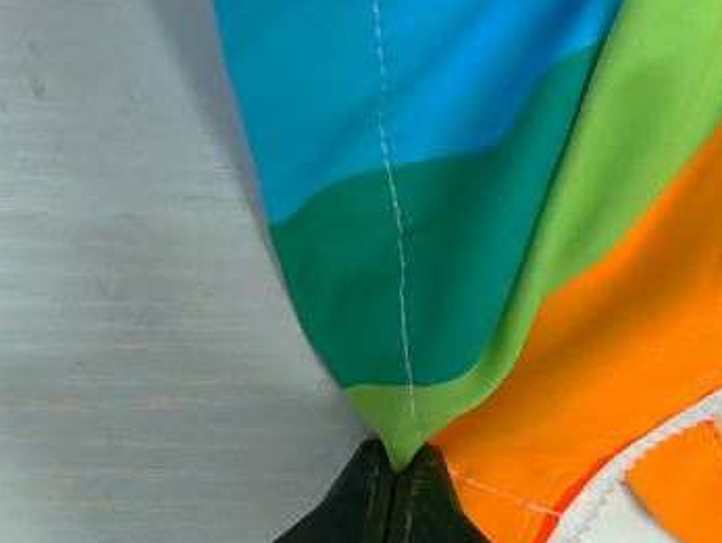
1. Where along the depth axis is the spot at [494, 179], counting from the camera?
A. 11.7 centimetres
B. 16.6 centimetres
A
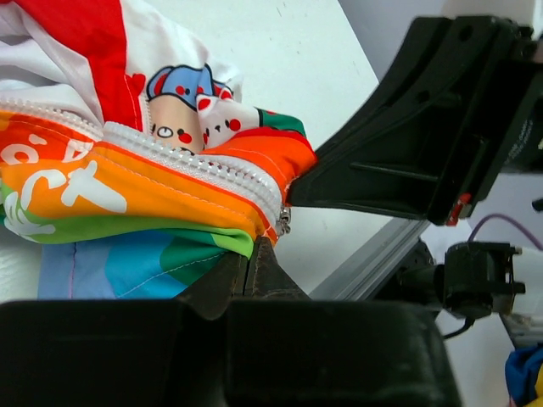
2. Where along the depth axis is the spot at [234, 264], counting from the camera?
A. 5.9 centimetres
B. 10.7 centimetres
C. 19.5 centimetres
B
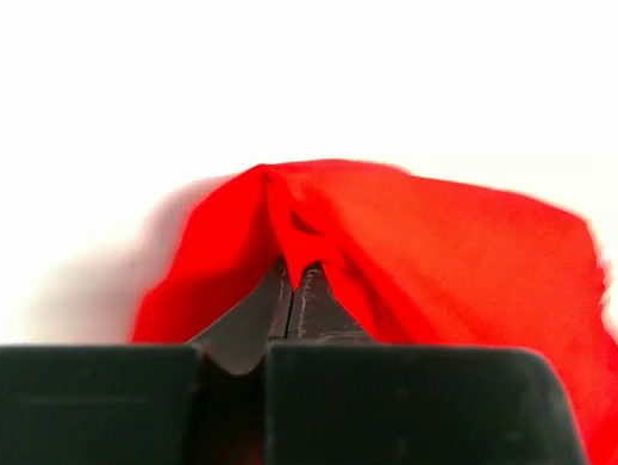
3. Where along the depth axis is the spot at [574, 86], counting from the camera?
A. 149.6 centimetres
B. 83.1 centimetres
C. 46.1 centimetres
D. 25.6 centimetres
D
